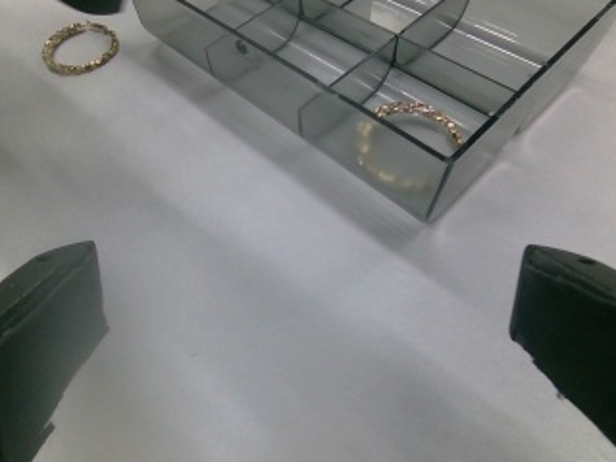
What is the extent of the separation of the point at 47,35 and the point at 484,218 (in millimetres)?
258

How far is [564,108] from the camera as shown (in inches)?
7.52

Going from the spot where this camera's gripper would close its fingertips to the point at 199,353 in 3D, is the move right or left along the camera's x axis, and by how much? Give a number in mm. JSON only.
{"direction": "left", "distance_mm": 35}

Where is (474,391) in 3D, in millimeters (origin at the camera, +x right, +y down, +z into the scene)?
(50, 49, 132)

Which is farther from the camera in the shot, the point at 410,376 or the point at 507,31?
the point at 507,31

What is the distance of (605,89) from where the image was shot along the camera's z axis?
19.7 cm

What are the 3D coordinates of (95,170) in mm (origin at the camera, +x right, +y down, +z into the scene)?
(-96, -27, 181)

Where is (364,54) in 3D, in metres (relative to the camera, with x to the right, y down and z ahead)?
(0.028, -0.088, 0.212)

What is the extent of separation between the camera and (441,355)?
0.14m

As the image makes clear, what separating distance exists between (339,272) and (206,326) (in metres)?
0.05

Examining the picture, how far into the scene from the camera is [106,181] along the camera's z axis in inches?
6.97

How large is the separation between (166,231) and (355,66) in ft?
0.37

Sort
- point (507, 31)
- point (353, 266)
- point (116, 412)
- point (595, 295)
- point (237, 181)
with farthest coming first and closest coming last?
point (507, 31) → point (237, 181) → point (353, 266) → point (116, 412) → point (595, 295)

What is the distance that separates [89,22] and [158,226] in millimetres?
159

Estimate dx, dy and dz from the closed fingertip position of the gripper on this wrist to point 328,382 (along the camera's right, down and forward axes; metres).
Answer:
(0.008, 0.042, 0.021)

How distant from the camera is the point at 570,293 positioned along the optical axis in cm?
6.9

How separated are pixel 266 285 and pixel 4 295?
0.311ft

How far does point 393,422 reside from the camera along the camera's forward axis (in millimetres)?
128

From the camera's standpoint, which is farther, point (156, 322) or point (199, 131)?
point (199, 131)

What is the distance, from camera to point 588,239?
0.16 metres

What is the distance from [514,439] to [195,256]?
0.388 feet

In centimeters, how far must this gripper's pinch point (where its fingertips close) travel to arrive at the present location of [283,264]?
4.3

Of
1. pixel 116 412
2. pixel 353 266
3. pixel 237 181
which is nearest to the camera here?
pixel 116 412

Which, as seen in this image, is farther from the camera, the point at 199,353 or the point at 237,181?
the point at 237,181

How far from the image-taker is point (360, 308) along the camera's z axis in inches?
5.75

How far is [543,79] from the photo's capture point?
14.5 centimetres

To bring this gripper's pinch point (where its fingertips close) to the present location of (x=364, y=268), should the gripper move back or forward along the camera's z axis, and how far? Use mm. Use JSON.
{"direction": "forward", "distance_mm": 41}
